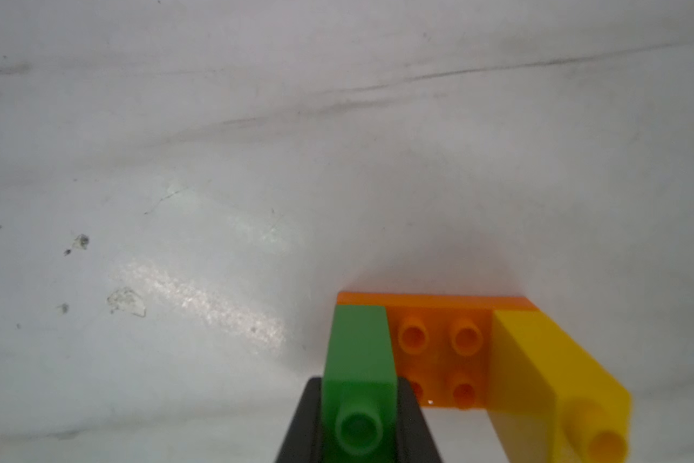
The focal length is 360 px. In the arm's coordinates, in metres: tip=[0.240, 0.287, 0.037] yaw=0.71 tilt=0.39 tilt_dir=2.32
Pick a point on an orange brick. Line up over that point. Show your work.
Orange brick: at (438, 326)
Going straight down, the gripper lands at: (358, 406)
Offset right in the picture ≈ 0.024 m
Offset up in the picture ≈ 0.015 m
Picture right, in the arm's axes = (cos(yaw), sin(yaw)) = (cos(0.71), sin(0.71)) = (0.758, 0.652)
Picture up, in the arm's axes = (-sin(yaw), cos(yaw)) = (-0.652, 0.758)
Move = offset right * picture right + offset up * picture up = 0.024 * (0.758, 0.652) + 0.015 * (-0.652, 0.758) = (0.008, 0.027) m
Goal = tip + move = (0.240, 0.287) + (0.008, 0.027) = (0.248, 0.314) m
Length of the move = sqrt(0.008^2 + 0.027^2) = 0.028 m
Lined up before the move (within 0.02 m)? 0.028 >= 0.02, so no
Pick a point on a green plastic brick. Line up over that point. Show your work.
Green plastic brick: at (359, 382)
Going straight down, the gripper lands at: (358, 406)
Offset right in the picture ≈ 0.001 m
Offset up in the picture ≈ 0.018 m
Picture right, in the arm's axes = (cos(yaw), sin(yaw)) = (cos(0.71), sin(0.71)) = (0.758, 0.652)
Picture up, in the arm's axes = (-sin(yaw), cos(yaw)) = (-0.652, 0.758)
Move = offset right * picture right + offset up * picture up = 0.001 * (0.758, 0.652) + 0.018 * (-0.652, 0.758) = (-0.011, 0.014) m
Goal = tip + move = (0.240, 0.287) + (-0.011, 0.014) = (0.229, 0.301) m
Length of the move = sqrt((-0.011)^2 + 0.014^2) = 0.018 m
Lined up before the move (within 0.02 m)? 0.018 < 0.02, so yes
